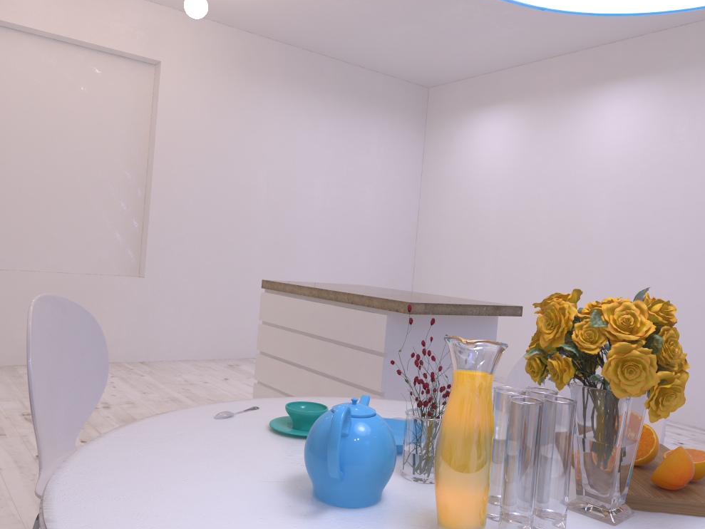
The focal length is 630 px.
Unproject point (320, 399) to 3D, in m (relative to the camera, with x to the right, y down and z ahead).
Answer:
(-0.08, 0.34, 1.58)

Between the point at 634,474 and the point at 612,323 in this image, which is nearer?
the point at 612,323

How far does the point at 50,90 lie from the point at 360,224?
3.04 metres

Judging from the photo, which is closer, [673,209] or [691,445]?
[691,445]

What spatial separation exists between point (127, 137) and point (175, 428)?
175 inches

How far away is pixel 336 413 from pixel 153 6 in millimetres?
5101

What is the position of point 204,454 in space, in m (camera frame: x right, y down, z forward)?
(-0.26, 0.33, 1.09)

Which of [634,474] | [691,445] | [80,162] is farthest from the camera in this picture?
[80,162]

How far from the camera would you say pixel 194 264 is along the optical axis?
5453mm

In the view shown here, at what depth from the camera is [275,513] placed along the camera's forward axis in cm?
86

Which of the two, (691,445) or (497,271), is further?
(497,271)

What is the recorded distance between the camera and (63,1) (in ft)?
15.5

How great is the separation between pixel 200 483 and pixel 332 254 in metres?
5.37

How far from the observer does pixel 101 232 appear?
5118mm

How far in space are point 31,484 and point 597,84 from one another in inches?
194

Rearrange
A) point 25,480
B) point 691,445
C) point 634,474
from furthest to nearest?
point 691,445, point 25,480, point 634,474

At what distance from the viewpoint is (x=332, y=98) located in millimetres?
6200

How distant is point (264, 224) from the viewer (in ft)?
19.1

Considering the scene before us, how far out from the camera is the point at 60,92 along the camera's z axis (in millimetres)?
4883

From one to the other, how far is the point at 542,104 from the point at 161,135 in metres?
3.35

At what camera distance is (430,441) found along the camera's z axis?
103 centimetres

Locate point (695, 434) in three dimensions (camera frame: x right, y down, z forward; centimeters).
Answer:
(231, 114, 424)

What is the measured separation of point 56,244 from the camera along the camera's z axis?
492 centimetres
